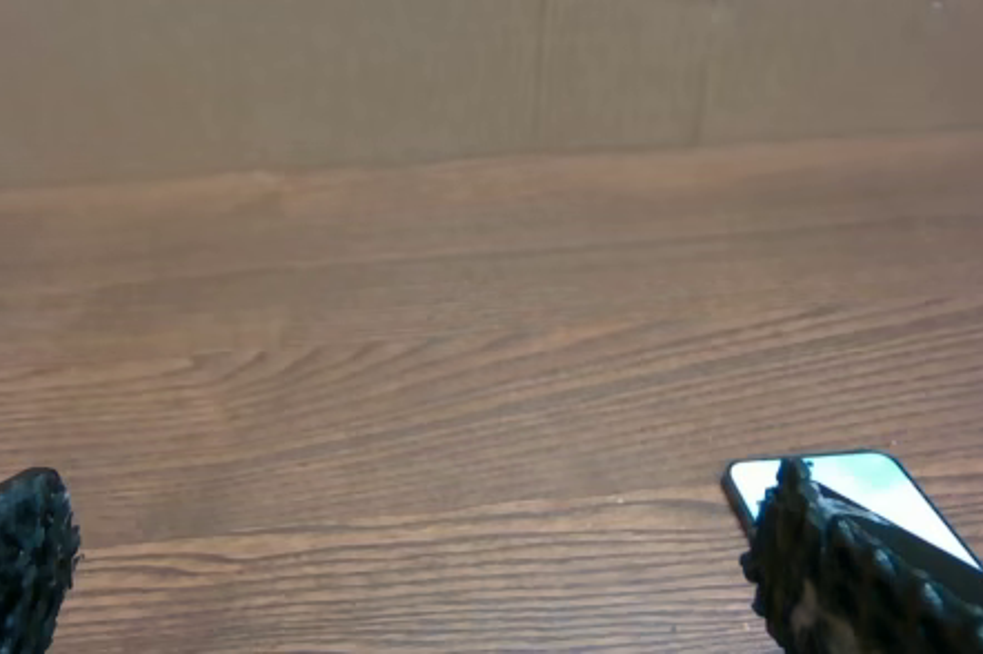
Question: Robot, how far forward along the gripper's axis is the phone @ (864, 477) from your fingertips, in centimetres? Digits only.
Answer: 15.7

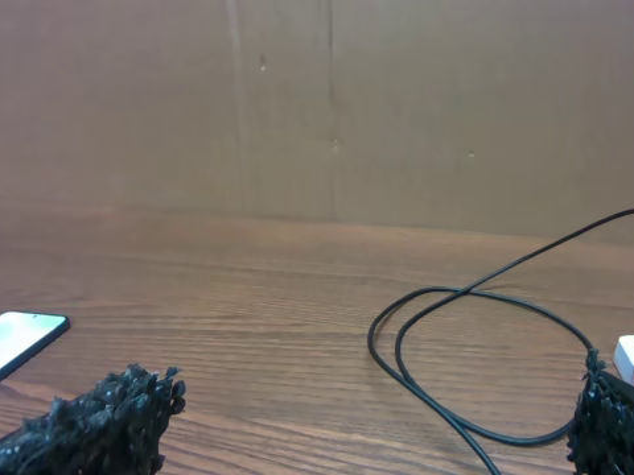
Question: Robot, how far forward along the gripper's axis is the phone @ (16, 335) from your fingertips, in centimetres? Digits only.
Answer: 24.2

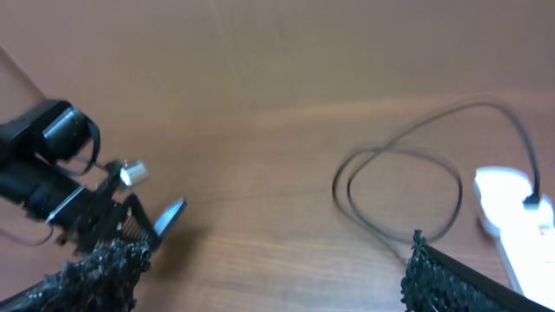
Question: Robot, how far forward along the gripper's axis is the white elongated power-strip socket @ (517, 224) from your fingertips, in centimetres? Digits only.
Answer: 20.1

